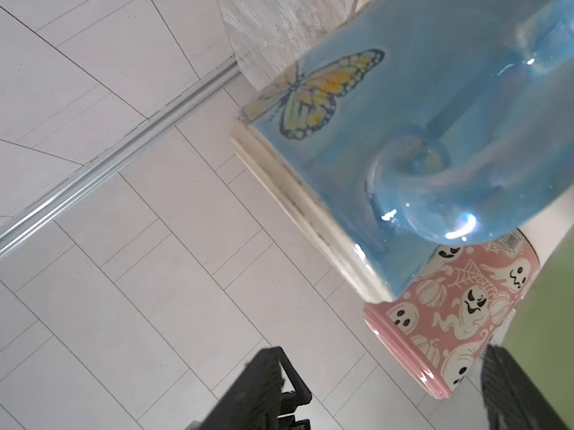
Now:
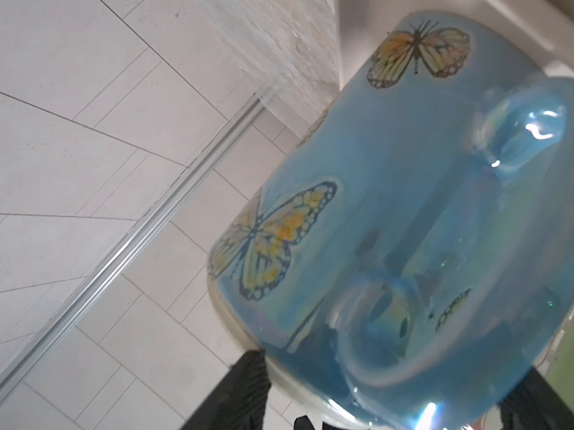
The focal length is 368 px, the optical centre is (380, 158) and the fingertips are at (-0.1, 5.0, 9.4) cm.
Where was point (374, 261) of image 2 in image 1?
[417, 122]
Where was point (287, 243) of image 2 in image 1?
[332, 94]
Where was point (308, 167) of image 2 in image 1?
[354, 37]
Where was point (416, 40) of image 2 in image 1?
out of view
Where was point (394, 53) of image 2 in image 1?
out of view
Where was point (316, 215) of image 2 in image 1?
[363, 74]
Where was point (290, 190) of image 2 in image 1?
[335, 54]
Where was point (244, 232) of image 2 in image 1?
[283, 87]
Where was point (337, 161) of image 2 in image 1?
[384, 36]
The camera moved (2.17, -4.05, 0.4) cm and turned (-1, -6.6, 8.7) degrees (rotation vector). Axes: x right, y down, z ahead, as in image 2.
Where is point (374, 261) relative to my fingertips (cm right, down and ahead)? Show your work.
Match in image 1: (417, 122)
Lens distortion: small
Without the rotation = (417, 122) rotated by (1, 6.6, -8.7) degrees = (454, 106)
Disparity in y = 106 − 261 = -155 px
Pixels from centre = 106 − 158 = -52 px
Depth = (focal length × move down − pixels from centre × move ahead) ÷ disparity = (368 × (-4.05) − (-52) × 0.4) ÷ (-155) = (-1490.4 − (-20.8)) ÷ (-155) = -1469.6 ÷ (-155) = 9.5 cm
Right of the camera ≈ -0.1 cm
Down from the camera ≈ 2.5 cm
From the fingertips = (right, down, depth) − fingertips = (-0.1, 2.5, 9.5) − (-0.1, 5.0, 9.4) = (0.0, -2.5, 0.1) cm
Between the fingers? no
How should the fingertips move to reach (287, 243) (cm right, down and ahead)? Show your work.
Match in image 1: (332, 94)
Lens distortion: small
Without the rotation = (332, 94) rotated by (1, 6.6, -8.7) degrees = (365, 93)
Disparity in y = 93 − 243 = -150 px
Pixels from centre = 93 − 158 = -65 px
Depth = (focal length × move down − pixels from centre × move ahead) ÷ disparity = (368 × (-4.05) − (-65) × 0.4) ÷ (-150) = (-1490.4 − (-26)) ÷ (-150) = -1464.4 ÷ (-150) = 9.8 cm
Right of the camera ≈ -2.4 cm
Down from the camera ≈ 2.1 cm
From the fingertips = (right, down, depth) − fingertips = (-2.4, 2.1, 9.8) − (-0.1, 5.0, 9.4) = (-2.3, -2.9, 0.4) cm
Between the fingers? no
